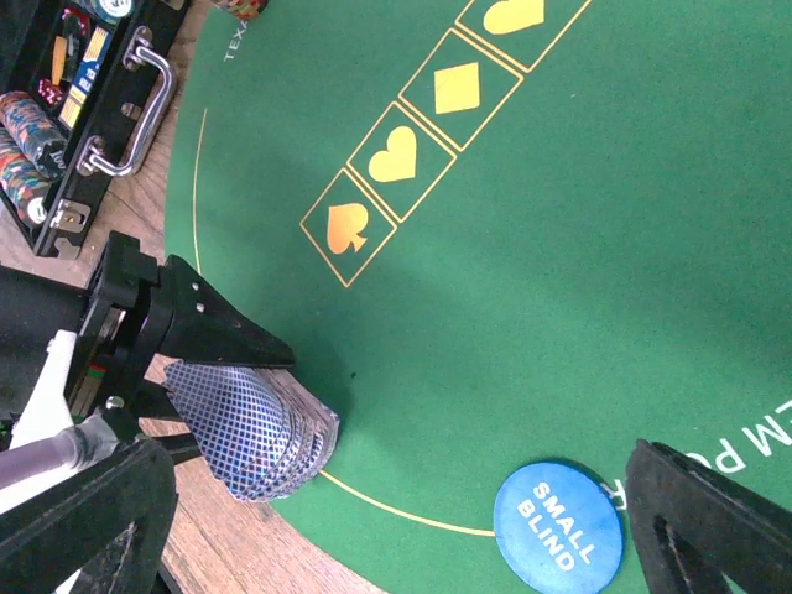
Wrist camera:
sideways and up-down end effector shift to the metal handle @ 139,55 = 8.1 inches to the left / 3.3 inches up.
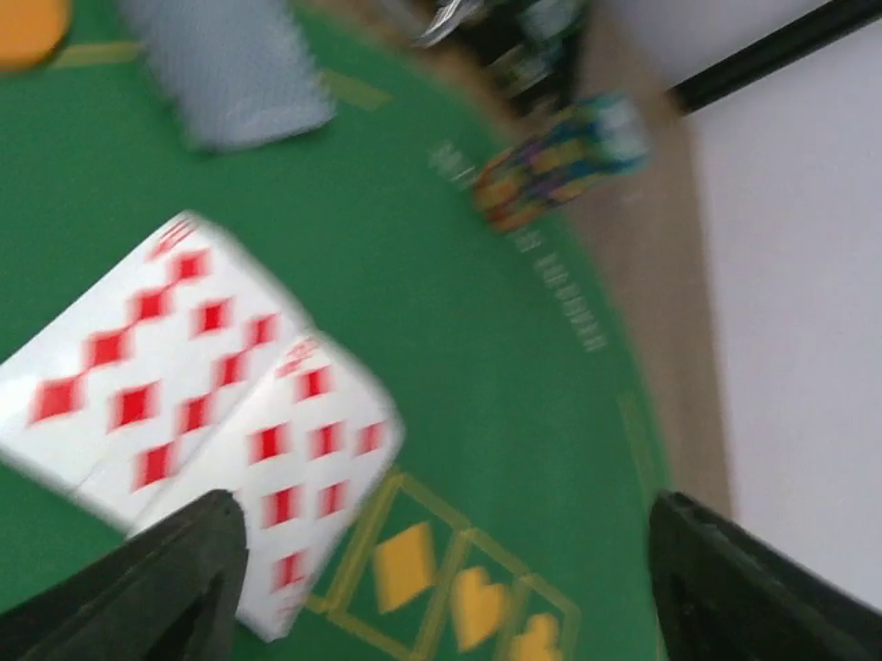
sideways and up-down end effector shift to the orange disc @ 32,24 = 5.0 inches to the left / 3.4 inches up.
